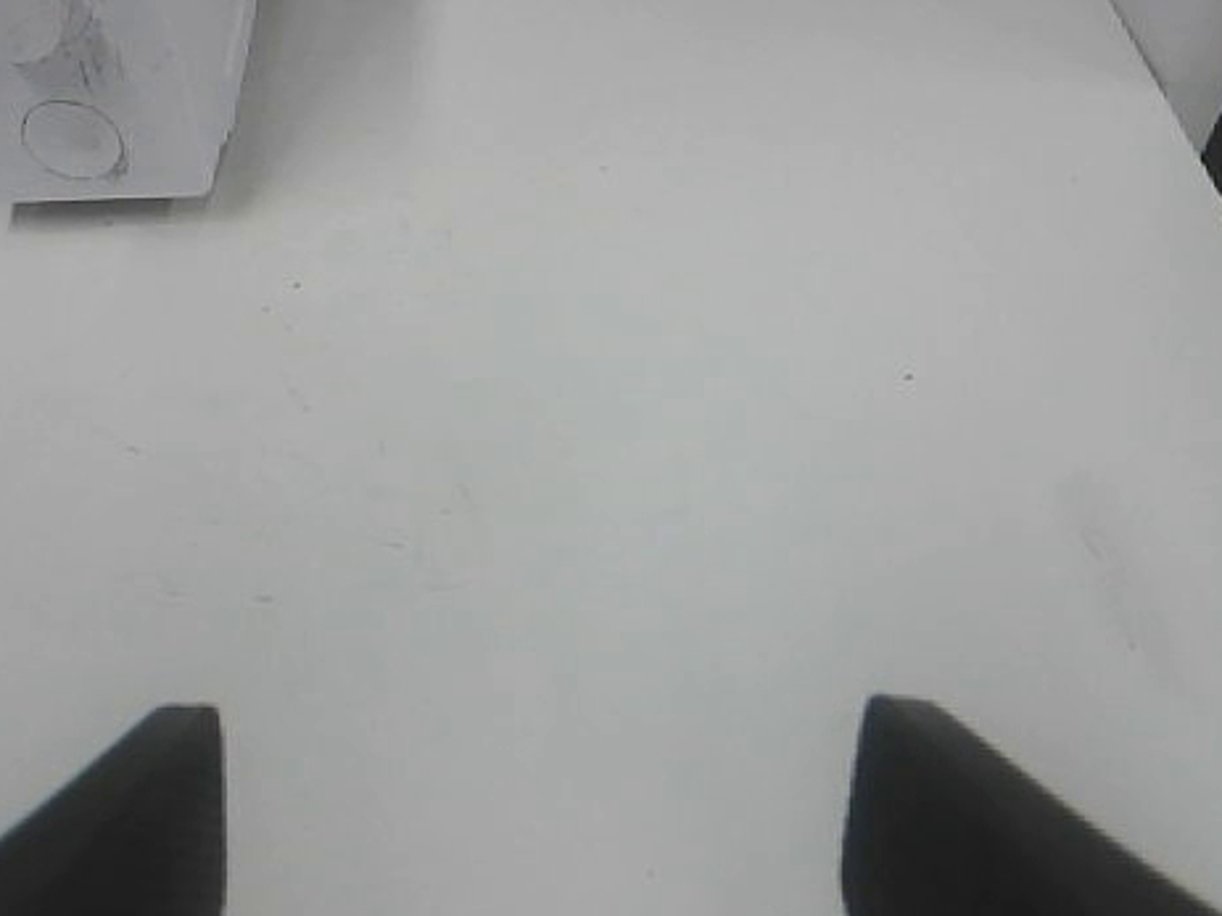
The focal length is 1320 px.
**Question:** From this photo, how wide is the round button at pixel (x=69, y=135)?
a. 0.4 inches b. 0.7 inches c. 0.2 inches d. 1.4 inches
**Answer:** d

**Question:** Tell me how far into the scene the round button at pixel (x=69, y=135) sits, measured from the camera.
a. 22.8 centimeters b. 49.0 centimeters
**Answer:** b

